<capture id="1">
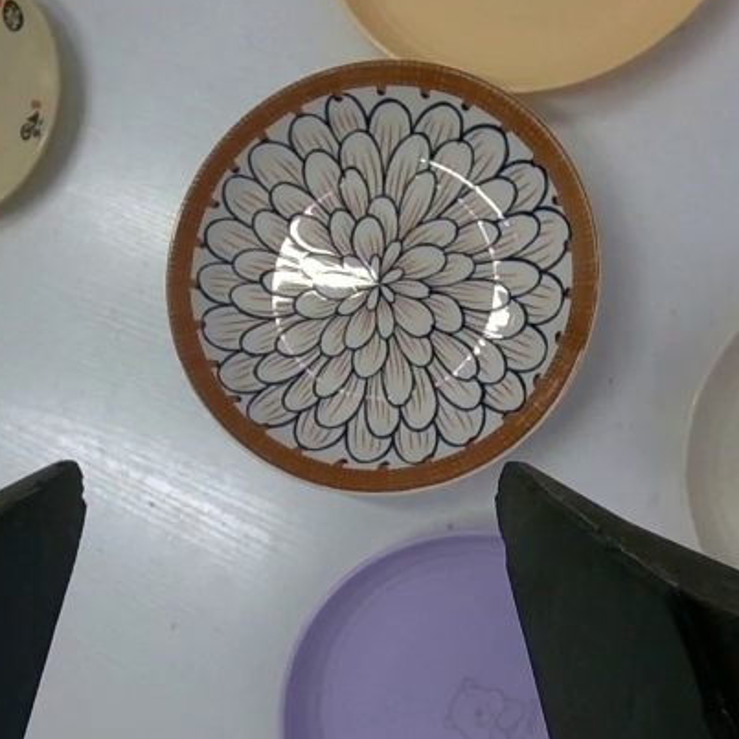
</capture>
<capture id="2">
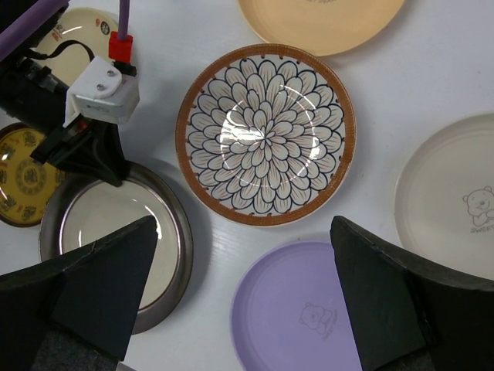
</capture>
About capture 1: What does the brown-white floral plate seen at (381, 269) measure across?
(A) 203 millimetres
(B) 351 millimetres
A

